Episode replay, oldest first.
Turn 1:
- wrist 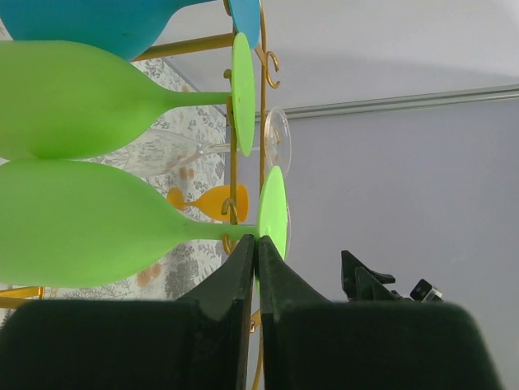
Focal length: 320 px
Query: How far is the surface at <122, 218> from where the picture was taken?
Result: 16.0 cm
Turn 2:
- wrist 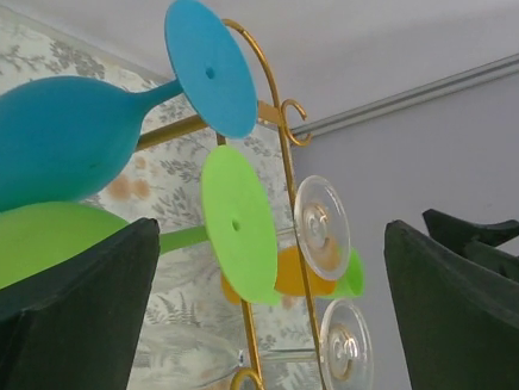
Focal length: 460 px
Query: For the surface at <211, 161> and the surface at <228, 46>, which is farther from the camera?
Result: the surface at <228, 46>
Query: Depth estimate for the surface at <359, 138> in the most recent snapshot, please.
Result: 103.5 cm
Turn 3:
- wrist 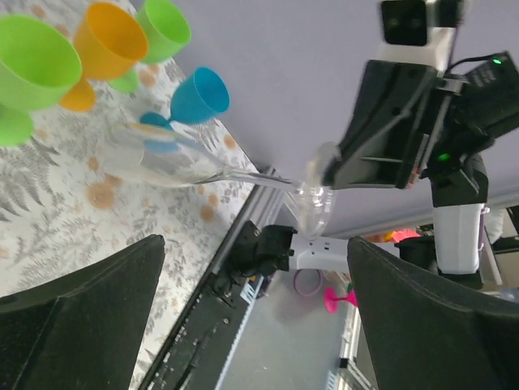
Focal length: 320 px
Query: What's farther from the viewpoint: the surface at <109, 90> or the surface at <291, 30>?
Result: the surface at <291, 30>
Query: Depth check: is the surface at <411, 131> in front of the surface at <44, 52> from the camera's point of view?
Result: yes
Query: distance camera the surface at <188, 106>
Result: 52.3 cm
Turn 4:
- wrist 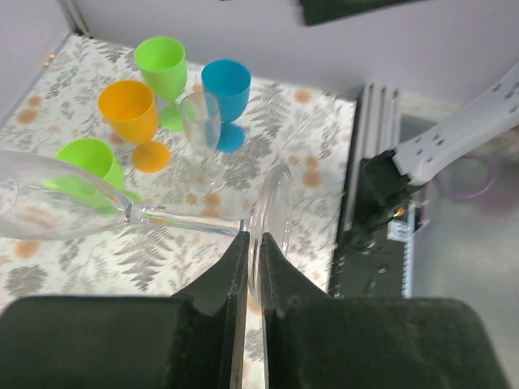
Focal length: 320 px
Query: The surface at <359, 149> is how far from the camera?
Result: 67.9 cm
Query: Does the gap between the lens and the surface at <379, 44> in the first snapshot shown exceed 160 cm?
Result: no
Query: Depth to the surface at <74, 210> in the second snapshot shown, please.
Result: 24.4 cm
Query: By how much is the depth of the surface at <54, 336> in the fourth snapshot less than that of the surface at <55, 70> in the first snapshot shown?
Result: 14.1 cm
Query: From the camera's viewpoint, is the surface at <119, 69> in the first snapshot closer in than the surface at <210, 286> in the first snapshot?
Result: no
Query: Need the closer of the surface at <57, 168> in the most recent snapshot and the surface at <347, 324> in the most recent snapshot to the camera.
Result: the surface at <347, 324> in the most recent snapshot
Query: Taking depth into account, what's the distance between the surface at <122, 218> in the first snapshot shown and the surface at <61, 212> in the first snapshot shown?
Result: 3.0 cm
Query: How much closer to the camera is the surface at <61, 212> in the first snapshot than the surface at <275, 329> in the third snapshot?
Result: 57.0 cm
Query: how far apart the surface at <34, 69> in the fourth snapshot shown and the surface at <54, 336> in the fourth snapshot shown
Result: 88.5 cm
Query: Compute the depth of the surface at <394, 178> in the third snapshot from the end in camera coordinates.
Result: 98.3 cm
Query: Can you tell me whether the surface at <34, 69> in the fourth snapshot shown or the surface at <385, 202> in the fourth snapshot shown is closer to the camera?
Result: the surface at <385, 202> in the fourth snapshot shown
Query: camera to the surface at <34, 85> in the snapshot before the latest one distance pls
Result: 31.9 cm
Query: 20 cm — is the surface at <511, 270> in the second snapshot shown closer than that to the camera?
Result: no
